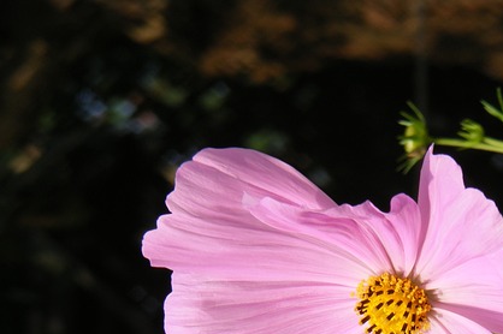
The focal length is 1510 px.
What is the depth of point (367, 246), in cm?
22.9
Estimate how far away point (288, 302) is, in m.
0.23
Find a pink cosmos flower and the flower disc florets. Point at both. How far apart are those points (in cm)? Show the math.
Pink cosmos flower: at (385, 326), depth ≈ 23.2 cm
Flower disc florets: at (394, 308), depth ≈ 23.2 cm
Gap in the image plane ≈ 0.3 cm
Depth gap = 23.2 - 23.2 = 0.0 cm
Total distance = √(gap in the image plane² + depth gap²) = √(0.3² + 0.0²) = 0.3 cm
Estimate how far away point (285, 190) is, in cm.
20.9
